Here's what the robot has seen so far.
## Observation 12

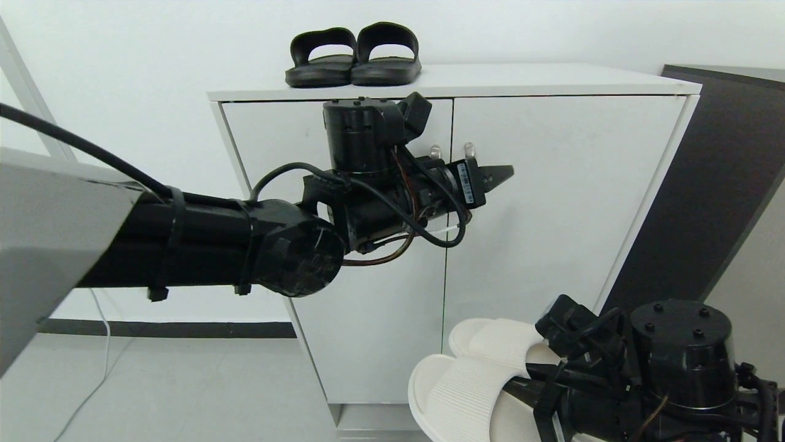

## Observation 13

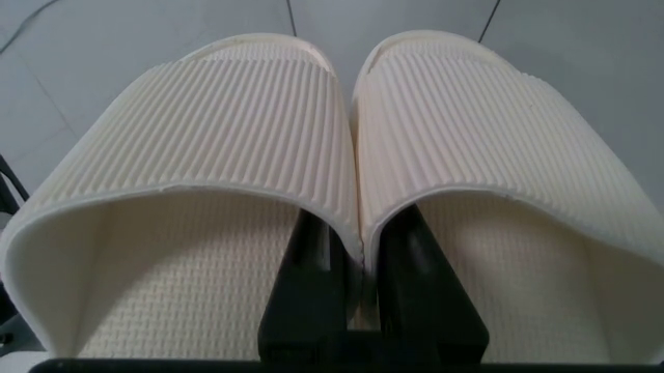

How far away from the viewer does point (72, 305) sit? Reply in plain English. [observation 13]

Seen from the camera, point (72, 305) lies at a depth of 11.1 centimeters.

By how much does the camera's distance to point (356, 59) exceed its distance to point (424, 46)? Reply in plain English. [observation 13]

The depth gap between point (424, 46) and the farther point (356, 59) is 25.3 centimeters.

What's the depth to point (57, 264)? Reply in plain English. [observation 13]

Point (57, 264) has a depth from the camera of 10.3 centimeters.

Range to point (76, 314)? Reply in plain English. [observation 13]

The estimated depth of point (76, 314) from the camera is 11.2 centimeters.

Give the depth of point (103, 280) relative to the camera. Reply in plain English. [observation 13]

From where the picture was taken, point (103, 280) is about 11.6 centimeters away.

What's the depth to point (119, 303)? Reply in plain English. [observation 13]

Along the camera's viewing axis, point (119, 303) is 11.1 centimeters out.

